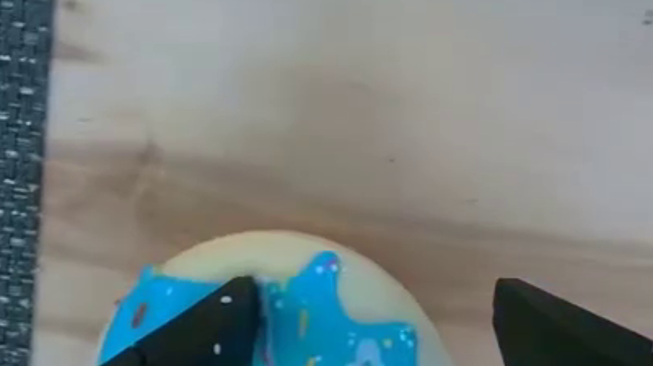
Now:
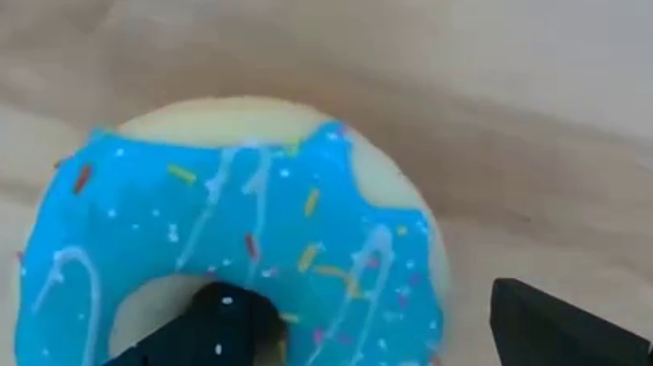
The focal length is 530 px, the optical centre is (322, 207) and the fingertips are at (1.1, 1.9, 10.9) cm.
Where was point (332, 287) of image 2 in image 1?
out of view
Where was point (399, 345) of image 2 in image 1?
out of view
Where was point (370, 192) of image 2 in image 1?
[353, 311]
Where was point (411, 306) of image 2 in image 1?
out of view
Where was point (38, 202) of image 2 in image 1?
[101, 335]
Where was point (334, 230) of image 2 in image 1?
[328, 344]
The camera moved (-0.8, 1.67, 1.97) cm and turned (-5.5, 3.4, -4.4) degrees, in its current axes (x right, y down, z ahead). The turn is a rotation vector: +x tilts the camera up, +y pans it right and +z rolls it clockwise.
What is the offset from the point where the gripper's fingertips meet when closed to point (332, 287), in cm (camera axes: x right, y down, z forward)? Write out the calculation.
Match in image 1: out of view, so can't triangulate
Depth by eye ≈ 9.2 cm
Right of the camera = (x - centre x) * depth / focal length = (332 - 322) * 9.2 / 530 = 0.2 cm
Down from the camera = (y - centre y) * depth / focal length = (287 - 207) * 9.2 / 530 = 1.4 cm
From the fingertips = (right, down, depth) - fingertips = (0.2, 1.4, 9.2) - (1.1, 1.9, 10.9) = (-0.9, -0.5, -1.7) cm
Would the fingertips close on that exact spot? maybe
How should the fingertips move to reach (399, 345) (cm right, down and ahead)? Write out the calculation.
Match in image 1: out of view, so can't triangulate
Depth by eye ≈ 9.6 cm
Right of the camera = (x - centre x) * depth / focal length = (399 - 322) * 9.6 / 530 = 1.4 cm
Down from the camera = (y - centre y) * depth / focal length = (345 - 207) * 9.6 / 530 = 2.5 cm
From the fingertips = (right, down, depth) - fingertips = (1.4, 2.5, 9.6) - (1.1, 1.9, 10.9) = (0.3, 0.6, -1.3) cm
Would the fingertips close on that exact spot? yes
